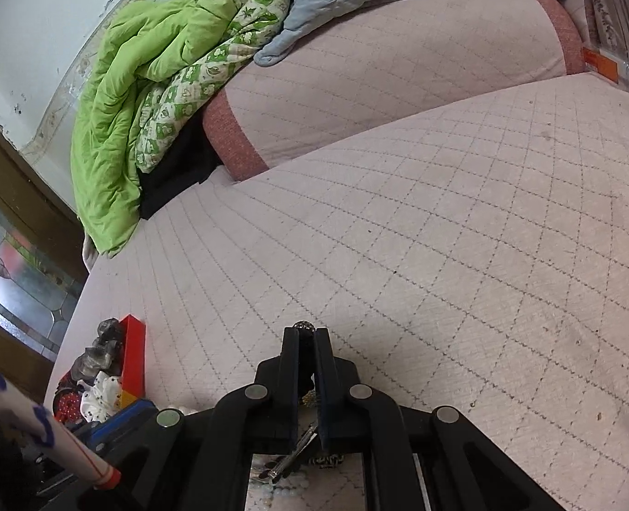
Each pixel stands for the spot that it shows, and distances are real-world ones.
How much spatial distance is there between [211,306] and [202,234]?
0.171 m

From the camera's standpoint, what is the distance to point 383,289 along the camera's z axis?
0.220 m

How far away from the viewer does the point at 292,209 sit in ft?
1.151

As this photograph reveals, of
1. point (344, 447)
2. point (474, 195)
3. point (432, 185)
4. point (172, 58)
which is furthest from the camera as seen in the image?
point (172, 58)

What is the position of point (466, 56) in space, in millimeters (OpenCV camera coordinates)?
(246, -317, 320)

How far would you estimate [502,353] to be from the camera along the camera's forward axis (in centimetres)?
14.5

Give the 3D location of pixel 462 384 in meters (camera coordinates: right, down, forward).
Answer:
(0.094, 0.080, 0.148)

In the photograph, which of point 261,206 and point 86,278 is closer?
point 261,206

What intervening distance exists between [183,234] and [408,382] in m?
0.436

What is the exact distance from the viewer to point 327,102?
0.412 meters

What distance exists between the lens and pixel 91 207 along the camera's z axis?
1.726 feet

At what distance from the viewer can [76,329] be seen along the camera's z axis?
0.486 m

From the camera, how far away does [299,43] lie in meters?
0.372

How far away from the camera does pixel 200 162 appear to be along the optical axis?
0.568 metres

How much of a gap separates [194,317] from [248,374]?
121 mm

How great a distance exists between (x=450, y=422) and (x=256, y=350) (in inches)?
7.84

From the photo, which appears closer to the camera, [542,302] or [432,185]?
[542,302]

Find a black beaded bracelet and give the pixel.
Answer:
(304, 326)
